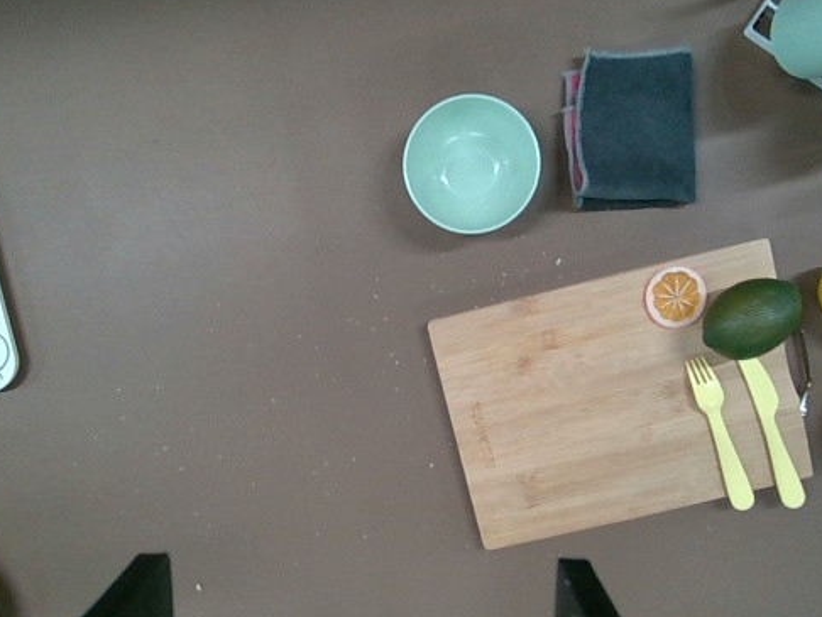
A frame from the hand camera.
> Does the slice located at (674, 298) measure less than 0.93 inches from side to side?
No.
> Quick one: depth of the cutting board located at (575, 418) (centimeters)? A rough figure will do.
63 centimeters.
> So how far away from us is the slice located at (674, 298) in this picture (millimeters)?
610 millimeters.
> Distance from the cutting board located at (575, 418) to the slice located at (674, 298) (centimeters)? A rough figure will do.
15 centimeters.
